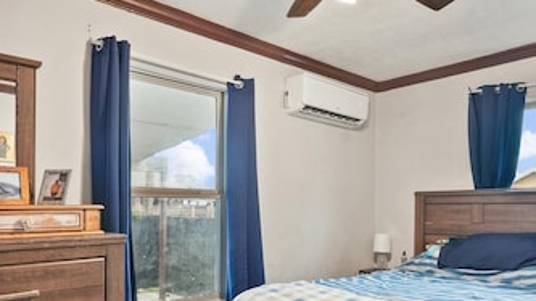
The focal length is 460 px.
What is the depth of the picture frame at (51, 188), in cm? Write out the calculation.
Edges: (36, 203), (71, 170)
Real size ≈ 23.2 cm
Size in pixels = √((71 - 36)² + (203 - 170)²) = 48 px
Depth = focal length × real size / size in pixels = 460 × 23.2 / 48 = 222.3 cm
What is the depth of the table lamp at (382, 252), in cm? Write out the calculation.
Edges: (381, 232), (381, 268)
Real size ≈ 32.3 cm
Size in pixels = 268 - 232 = 36 px
Depth = focal length × real size / size in pixels = 460 × 32.3 / 36 = 412.7 cm
